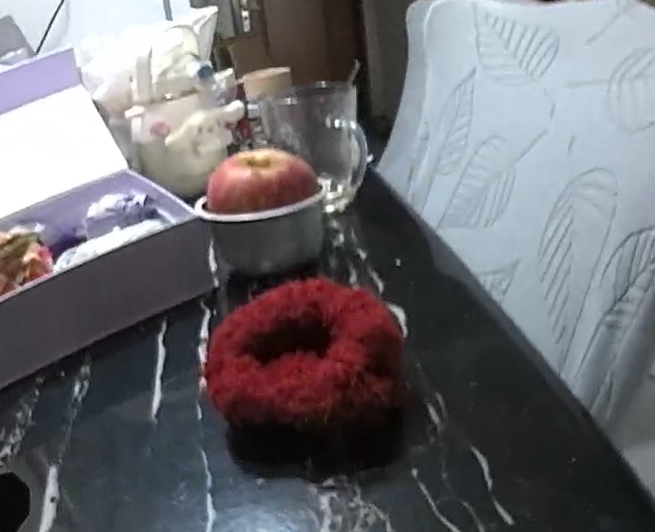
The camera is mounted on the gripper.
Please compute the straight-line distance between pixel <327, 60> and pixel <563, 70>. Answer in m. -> approx. 3.658 metres
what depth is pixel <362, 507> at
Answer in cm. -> approx. 21.4 centimetres
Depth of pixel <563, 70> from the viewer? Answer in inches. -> approx. 19.4 inches
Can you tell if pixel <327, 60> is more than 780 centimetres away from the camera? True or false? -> false
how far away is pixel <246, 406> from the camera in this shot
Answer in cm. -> approx. 23.8 centimetres
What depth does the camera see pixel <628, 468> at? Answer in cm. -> approx. 21.4 centimetres
